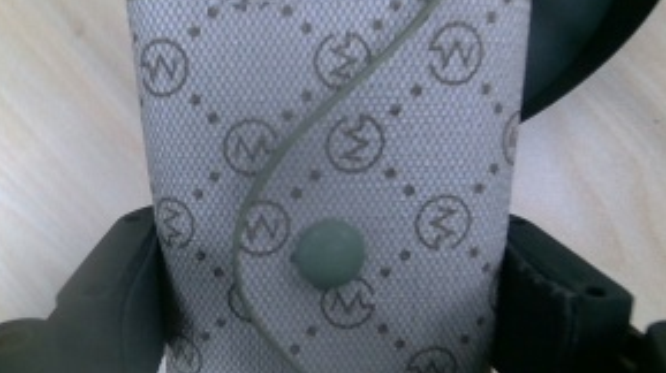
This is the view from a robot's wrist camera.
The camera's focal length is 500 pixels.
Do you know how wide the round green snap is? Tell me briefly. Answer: Maybe 0.4 in.
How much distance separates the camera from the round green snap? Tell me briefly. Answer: 2.8 in, roughly.
